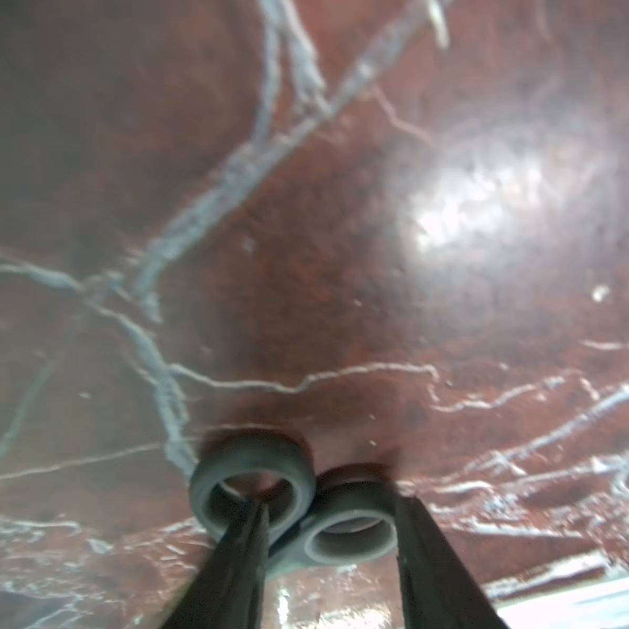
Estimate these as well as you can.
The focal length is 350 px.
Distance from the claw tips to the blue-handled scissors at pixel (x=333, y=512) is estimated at 0.004 metres.
